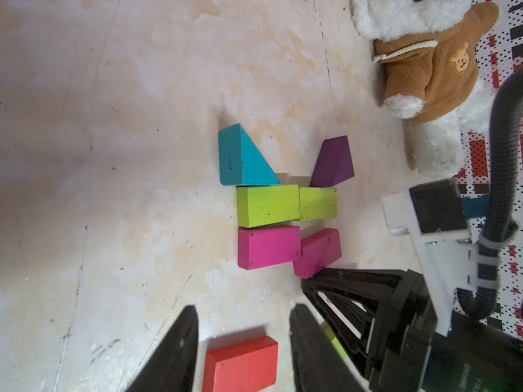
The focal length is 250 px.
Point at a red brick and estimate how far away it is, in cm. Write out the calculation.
Pixel: (240, 367)
Endpoints: (203, 381), (277, 361)
Span in the image = √((277 - 203)² + (381 - 361)²) = 77 px
True span ≈ 6.1 cm
Depth = focal length × true span / span in the image = 250 × 6.1 / 77 = 19.8 cm
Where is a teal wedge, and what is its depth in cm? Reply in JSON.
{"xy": [240, 159], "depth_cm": 17.5}
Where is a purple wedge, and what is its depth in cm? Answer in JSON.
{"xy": [334, 163], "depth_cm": 25.2}
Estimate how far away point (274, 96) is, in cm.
23.7
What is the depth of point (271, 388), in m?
0.218
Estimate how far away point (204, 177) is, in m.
0.188
